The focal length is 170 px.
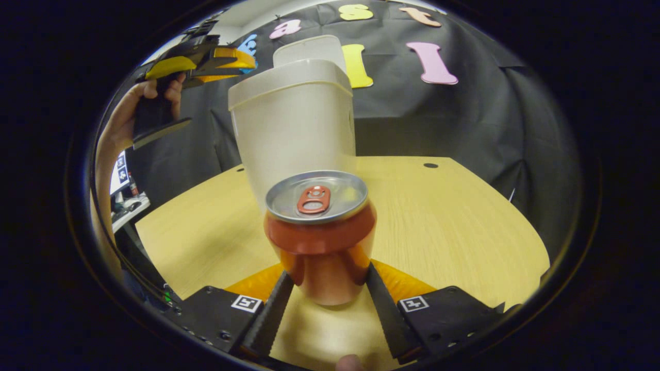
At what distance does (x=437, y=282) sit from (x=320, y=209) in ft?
0.594

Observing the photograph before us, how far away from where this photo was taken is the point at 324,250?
74 millimetres

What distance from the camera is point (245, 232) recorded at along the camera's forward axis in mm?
274

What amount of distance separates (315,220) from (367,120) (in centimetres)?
65.8

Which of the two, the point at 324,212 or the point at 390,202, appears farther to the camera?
the point at 390,202

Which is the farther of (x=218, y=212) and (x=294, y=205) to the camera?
(x=218, y=212)

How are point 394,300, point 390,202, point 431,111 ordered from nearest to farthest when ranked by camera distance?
point 394,300 → point 390,202 → point 431,111

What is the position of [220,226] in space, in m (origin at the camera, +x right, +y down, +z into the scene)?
(-0.247, 0.087, 0.294)

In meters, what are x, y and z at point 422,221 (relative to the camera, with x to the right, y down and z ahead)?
(0.154, 0.059, 0.249)

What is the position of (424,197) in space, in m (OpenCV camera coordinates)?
(0.203, 0.013, 0.323)

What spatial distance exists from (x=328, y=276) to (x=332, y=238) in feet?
0.115

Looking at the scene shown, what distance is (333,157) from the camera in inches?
9.33

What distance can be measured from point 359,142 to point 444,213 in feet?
1.673

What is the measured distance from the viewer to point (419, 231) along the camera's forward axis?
0.756 feet

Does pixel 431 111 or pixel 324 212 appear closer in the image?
pixel 324 212

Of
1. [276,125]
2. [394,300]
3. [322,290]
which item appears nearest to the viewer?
[394,300]

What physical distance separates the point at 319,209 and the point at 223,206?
425 mm

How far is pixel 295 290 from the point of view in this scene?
157 mm

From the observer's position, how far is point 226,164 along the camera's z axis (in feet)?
3.302

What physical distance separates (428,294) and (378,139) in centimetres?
67.2

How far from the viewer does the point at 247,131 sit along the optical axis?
8.88 inches

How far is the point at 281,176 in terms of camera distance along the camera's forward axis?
25.3 cm

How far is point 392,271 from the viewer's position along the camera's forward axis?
11.2 centimetres
